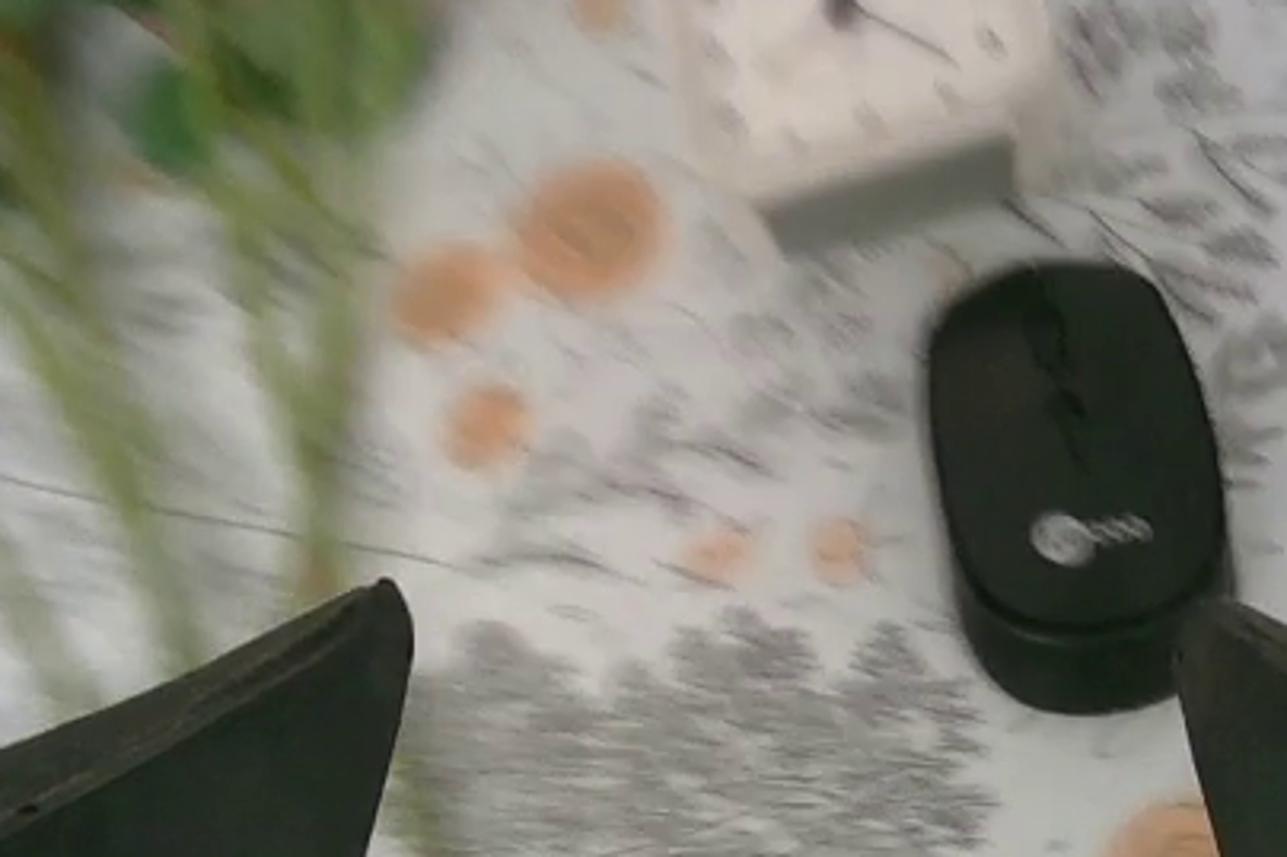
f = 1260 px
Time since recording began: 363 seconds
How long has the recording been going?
363 seconds
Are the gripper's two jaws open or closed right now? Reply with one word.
Open
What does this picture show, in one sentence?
It is a blurry close view of a patterned white surface holding a black computer mouse, a pale clock-like object and some greenery, with dark gripper tips at the bottom.
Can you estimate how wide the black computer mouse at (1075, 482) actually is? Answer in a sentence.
The width of the black computer mouse at (1075, 482) is 5.5 cm.
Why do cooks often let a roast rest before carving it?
So it keeps more of its juices
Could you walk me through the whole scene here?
A black computer mouse with a pale logo rests on a white surface printed with grey patterns and orange round spots. A pale, squarish object that looks like a clock sits near the top, and blurry green leaves or stems fill the left side. Two dark gripper jaws reach in from the lower corners.
